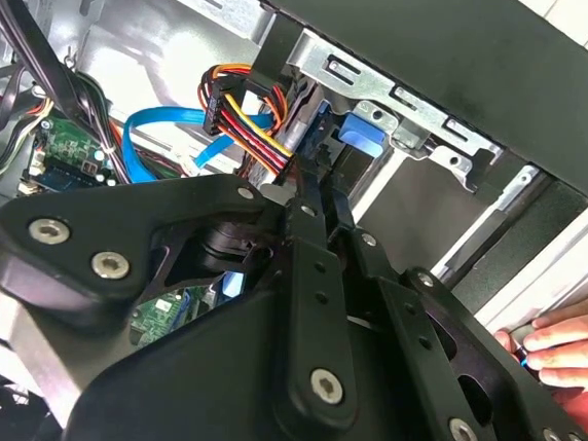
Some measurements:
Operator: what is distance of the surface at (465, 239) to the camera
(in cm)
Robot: 16.7 centimeters or so.
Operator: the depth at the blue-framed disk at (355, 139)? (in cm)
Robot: I'd say 15.0 centimeters.
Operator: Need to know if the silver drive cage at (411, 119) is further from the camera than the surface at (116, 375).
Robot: Yep.
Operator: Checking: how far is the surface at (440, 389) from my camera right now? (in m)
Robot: It's 0.077 meters away.
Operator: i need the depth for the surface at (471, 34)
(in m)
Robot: Roughly 0.121 meters from the viewpoint.
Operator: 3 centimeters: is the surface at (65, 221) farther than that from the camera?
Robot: Yep.
